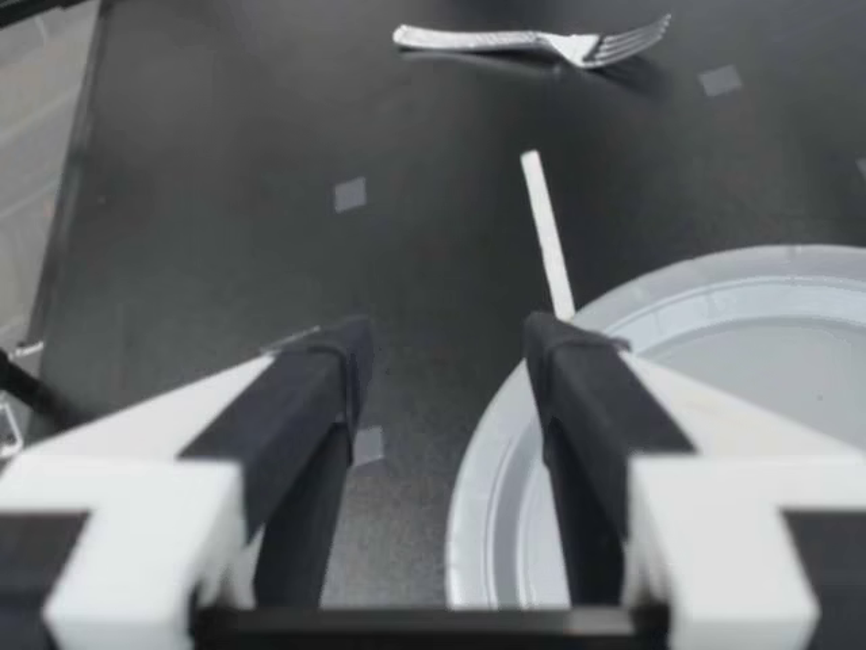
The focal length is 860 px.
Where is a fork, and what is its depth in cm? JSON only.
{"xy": [585, 50], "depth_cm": 49.4}
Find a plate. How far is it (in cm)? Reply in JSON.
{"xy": [765, 324], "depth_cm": 37.2}
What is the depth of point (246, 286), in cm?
47.8
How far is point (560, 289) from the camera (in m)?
0.411
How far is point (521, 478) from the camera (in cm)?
36.7
